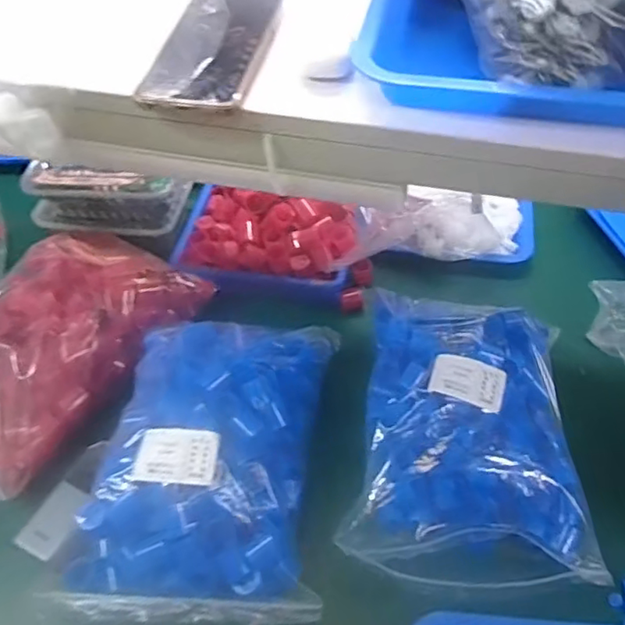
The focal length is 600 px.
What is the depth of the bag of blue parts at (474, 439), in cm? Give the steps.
Endpoints: (474, 304), (474, 589)
True size ≈ 32.1 cm
Size in the image = 589 − 304 = 285 px
Distance from the camera = focal length × true size / size in the image = 600 × 32.1 / 285 = 67.6 cm
